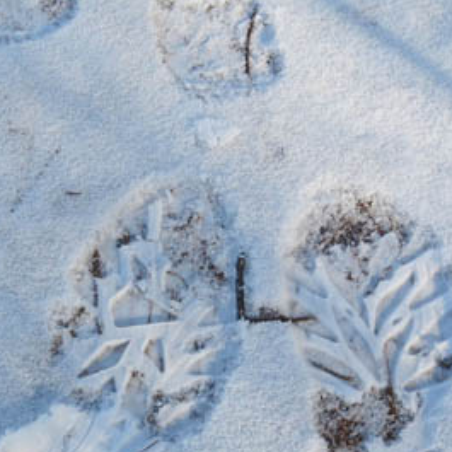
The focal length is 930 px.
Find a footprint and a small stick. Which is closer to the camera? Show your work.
Footprint: at (115, 411), depth ≈ 55.1 cm
Small stick: at (248, 40), depth ≈ 62.9 cm
Compare the depths: 55.1 < 62.9
Closer: footprint
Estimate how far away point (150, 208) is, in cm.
59.2
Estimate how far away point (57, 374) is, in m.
0.557
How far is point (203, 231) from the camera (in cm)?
58.9
